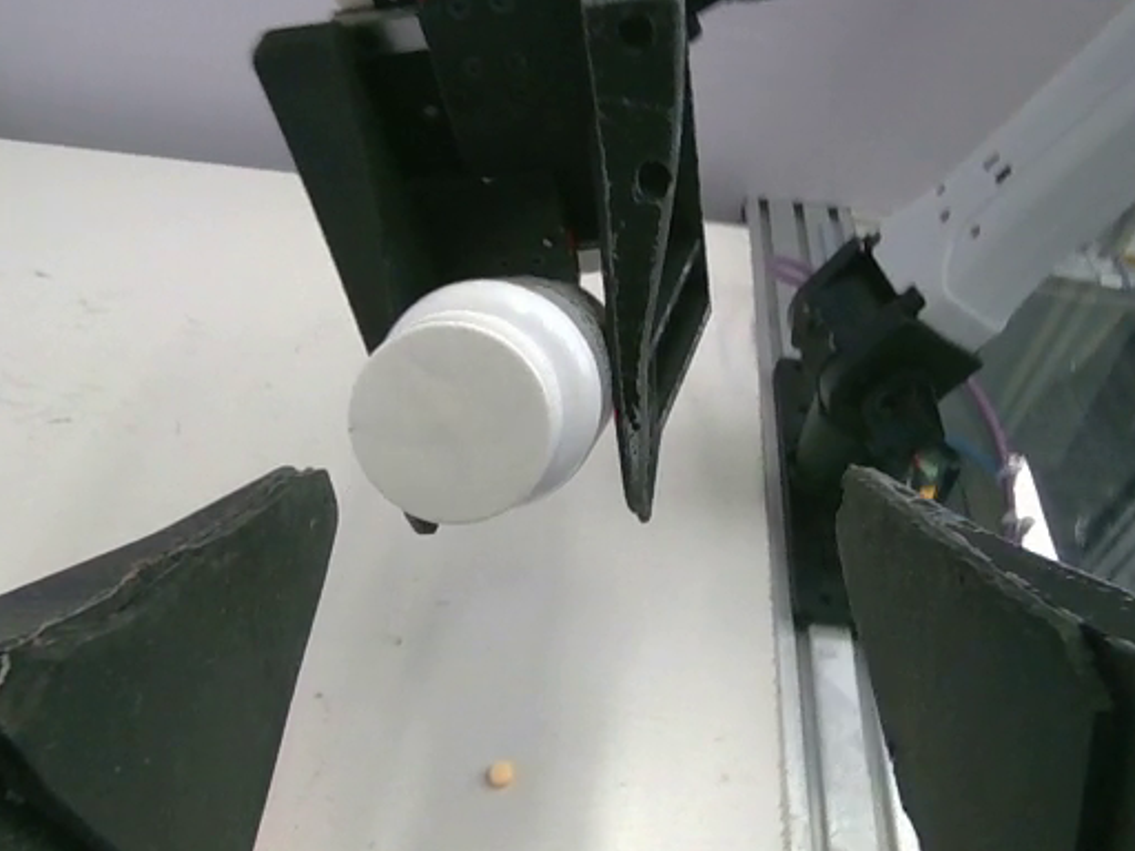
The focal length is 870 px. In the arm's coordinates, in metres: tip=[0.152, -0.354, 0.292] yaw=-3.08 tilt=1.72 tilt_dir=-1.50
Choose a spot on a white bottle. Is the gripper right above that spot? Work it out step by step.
White bottle: at (482, 402)
Spot straight below the gripper: below the picture
Gap right in the picture ≈ -0.018 m
Gap up in the picture ≈ 0.019 m
Picture right, in the arm's axes = (cos(yaw), sin(yaw)) = (cos(-3.08), sin(-3.08)) = (-0.998, -0.062)
Picture up, in the arm's axes = (-sin(yaw), cos(yaw)) = (0.062, -0.998)
Move = gap right × picture right + gap up × picture up = -0.018 × (-0.998, -0.062) + 0.019 × (0.062, -0.998) = (0.019, -0.018) m
Goal = tip + move = (0.152, -0.354) + (0.019, -0.018) = (0.171, -0.372) m
Distance to move = √(0.019² + (-0.018)²) = 0.026 m
Lined up (within 0.02 m)? 0.026 ≥ 0.02, so no
